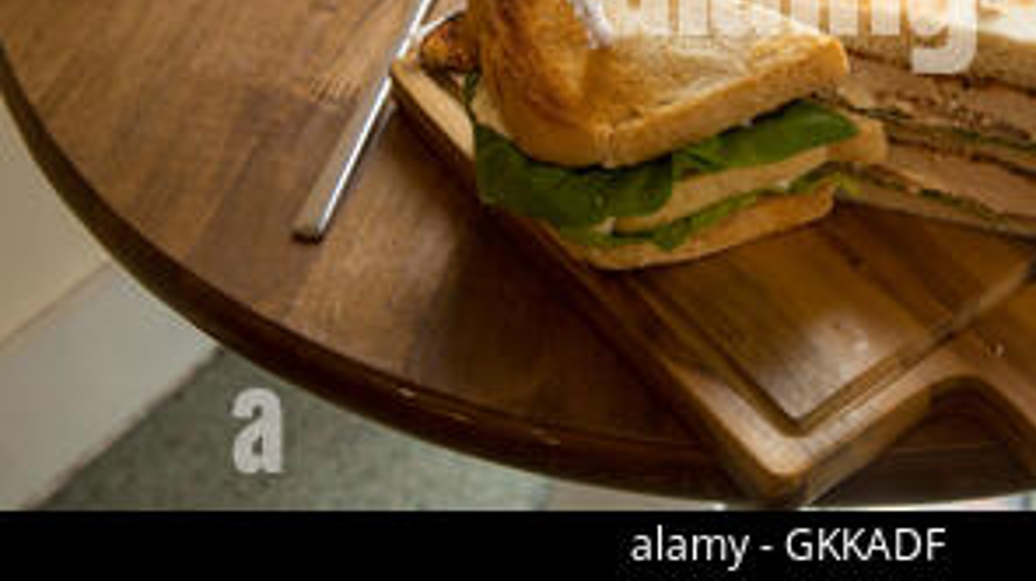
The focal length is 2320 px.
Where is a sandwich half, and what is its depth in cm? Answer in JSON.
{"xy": [642, 106], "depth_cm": 82.0}
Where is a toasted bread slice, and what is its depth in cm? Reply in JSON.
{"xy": [642, 64], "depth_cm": 83.2}
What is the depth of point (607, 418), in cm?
79.7
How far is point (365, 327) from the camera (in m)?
0.817
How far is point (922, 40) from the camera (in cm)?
84.1
